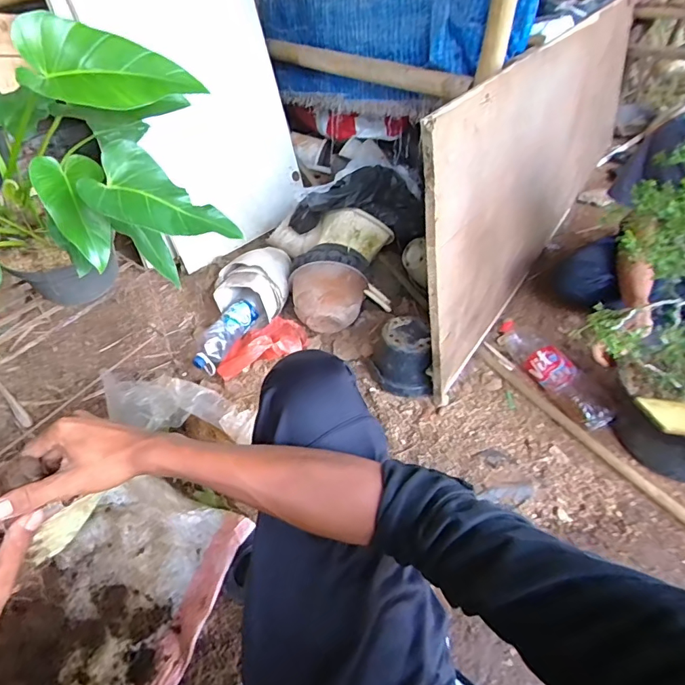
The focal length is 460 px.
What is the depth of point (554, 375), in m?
1.029
